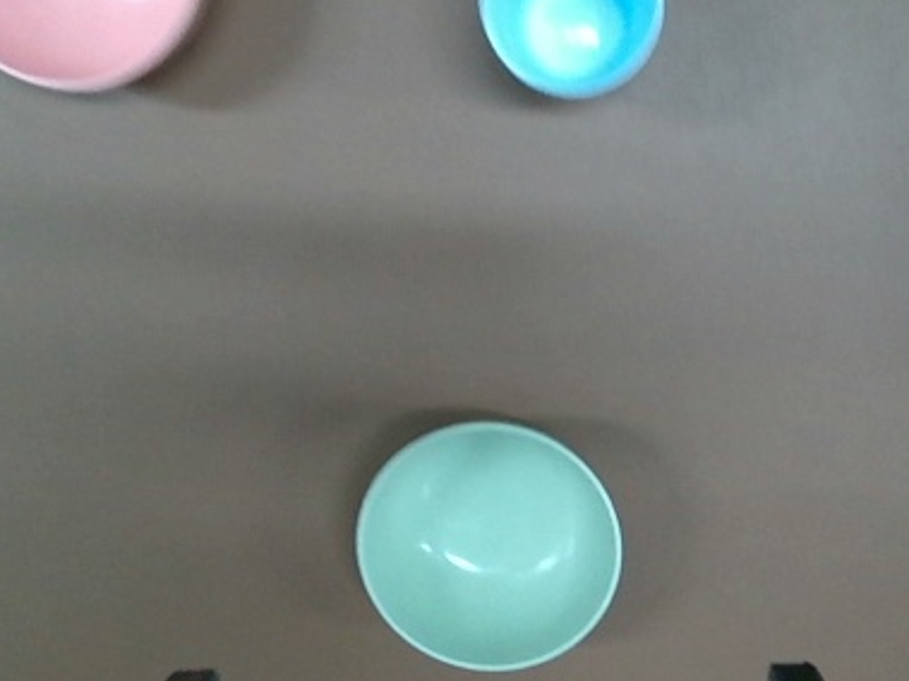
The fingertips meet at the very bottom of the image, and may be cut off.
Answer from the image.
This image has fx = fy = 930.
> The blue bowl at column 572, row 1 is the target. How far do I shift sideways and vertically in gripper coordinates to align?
20 mm to the right and 192 mm up
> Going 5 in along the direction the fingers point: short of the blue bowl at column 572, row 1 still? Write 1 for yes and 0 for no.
1
